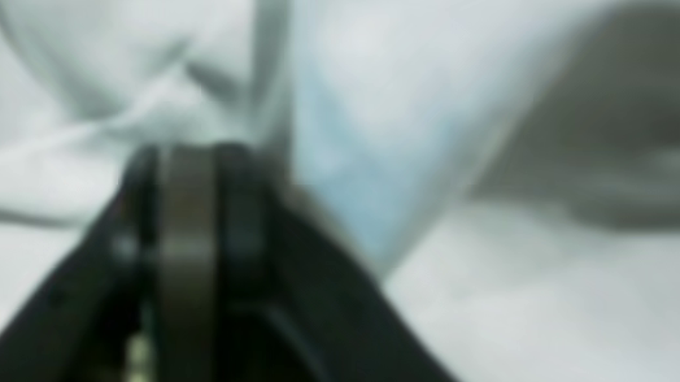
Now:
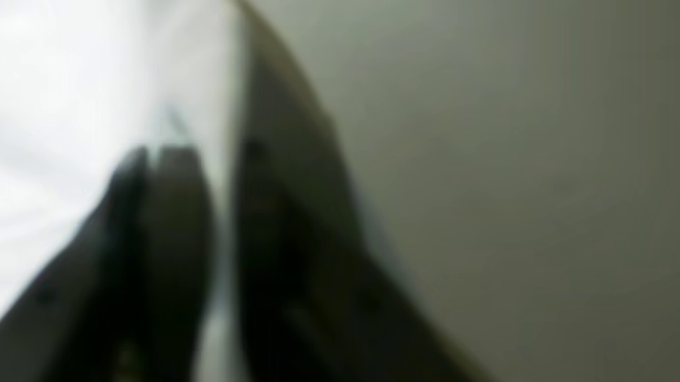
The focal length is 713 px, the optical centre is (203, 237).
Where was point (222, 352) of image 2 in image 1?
moved
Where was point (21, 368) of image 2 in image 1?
on the gripper
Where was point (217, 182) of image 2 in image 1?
moved
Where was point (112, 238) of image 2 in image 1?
on the gripper
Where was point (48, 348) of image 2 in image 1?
on the gripper
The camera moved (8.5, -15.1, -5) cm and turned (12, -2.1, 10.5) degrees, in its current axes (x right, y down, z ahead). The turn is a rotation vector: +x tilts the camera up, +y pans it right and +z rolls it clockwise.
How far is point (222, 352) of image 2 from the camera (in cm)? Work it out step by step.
Same point in image 1: it moved, so can't triangulate
Depth ≈ 9.6 cm
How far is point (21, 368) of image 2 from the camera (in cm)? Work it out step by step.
Same point in image 1: it moves with the camera, so can't triangulate
Depth ≈ 7.3 cm
